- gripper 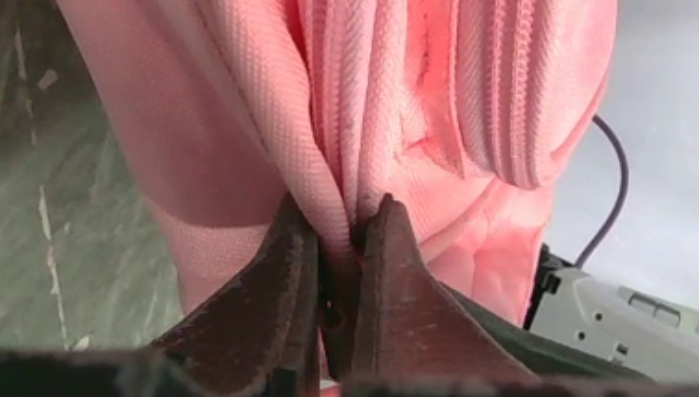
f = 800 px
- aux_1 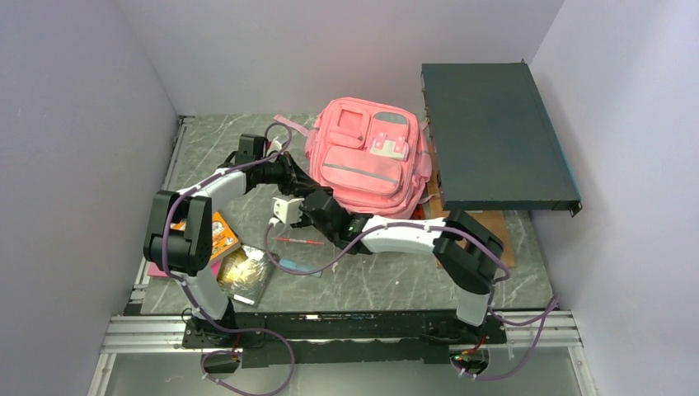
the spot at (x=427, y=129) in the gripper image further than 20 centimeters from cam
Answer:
Nope.
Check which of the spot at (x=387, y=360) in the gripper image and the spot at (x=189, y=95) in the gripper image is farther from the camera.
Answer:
spot at (x=189, y=95) in the gripper image
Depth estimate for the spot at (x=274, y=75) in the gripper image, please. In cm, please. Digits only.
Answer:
11.3
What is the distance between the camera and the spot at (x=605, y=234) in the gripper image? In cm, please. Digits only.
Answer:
92.8
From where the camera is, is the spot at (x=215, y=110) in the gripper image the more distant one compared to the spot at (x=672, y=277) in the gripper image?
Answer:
Nope.
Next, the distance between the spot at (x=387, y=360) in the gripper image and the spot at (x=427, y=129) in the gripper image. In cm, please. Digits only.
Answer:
7.6
